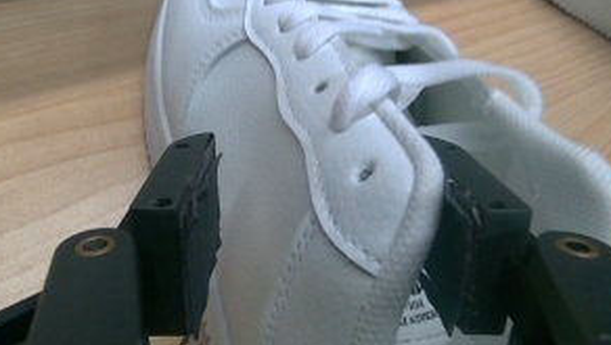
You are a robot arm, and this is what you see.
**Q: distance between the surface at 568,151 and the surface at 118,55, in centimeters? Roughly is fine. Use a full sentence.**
Going straight from the surface at 568,151 to the surface at 118,55 covers 17 centimeters.

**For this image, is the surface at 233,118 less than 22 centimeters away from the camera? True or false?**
True.

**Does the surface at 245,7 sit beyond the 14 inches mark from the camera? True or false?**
False.

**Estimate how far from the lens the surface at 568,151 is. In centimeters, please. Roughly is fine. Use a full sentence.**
The surface at 568,151 sits 10 centimeters from the camera.

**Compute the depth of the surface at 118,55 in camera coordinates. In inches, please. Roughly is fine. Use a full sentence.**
In this image, the depth of the surface at 118,55 is roughly 8 inches.

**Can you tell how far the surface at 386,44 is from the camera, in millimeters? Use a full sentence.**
In camera coordinates, the surface at 386,44 has a depth of 124 millimeters.

